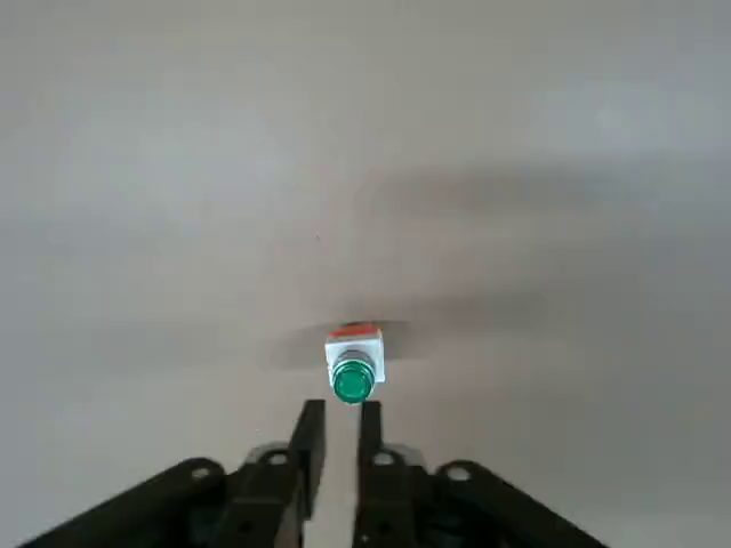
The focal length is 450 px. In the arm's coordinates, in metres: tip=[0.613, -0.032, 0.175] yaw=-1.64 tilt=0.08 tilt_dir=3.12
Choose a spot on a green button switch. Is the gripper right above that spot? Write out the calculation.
Green button switch: at (354, 363)
Spot straight below the gripper: (359, 301)
Offset right in the picture ≈ -0.001 m
Offset up in the picture ≈ -0.021 m
Picture right, in the arm's axes = (cos(yaw), sin(yaw)) = (cos(-1.64), sin(-1.64)) = (-0.069, -0.998)
Picture up, in the arm's axes = (-sin(yaw), cos(yaw)) = (0.998, -0.069)
Move = offset right × picture right + offset up × picture up = -0.001 × (-0.069, -0.998) + (-0.021) × (0.998, -0.069) = (-0.021, 0.002) m
New position = tip + move = (0.613, -0.032) + (-0.021, 0.002) = (0.592, -0.030) m
Distance to move = √((-0.021)² + 0.002²) = 0.021 m
Lined up (within 0.02 m)? 0.021 ≥ 0.02, so no
